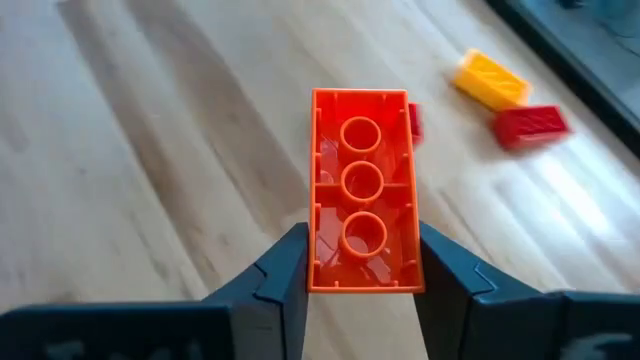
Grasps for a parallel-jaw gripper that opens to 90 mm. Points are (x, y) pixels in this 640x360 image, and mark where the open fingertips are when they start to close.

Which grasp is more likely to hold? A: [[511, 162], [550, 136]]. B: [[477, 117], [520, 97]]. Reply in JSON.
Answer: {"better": "B", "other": "finger_hits_object"}

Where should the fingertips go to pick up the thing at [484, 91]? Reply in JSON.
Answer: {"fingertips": [[473, 123], [529, 99]]}

